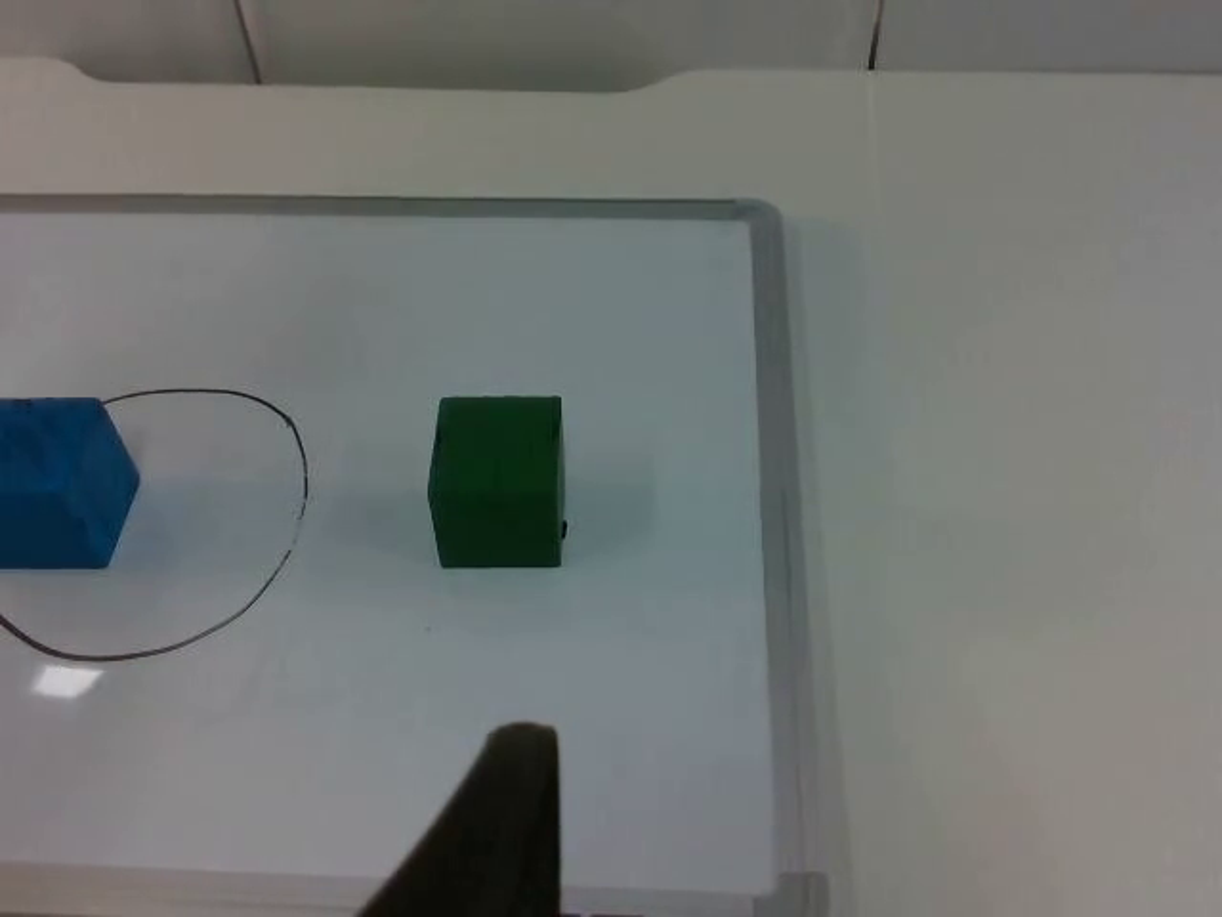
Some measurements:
**Question:** To grasp the green cube at (499, 484), what opening width is needed? (in inches)
**Answer:** 2.0

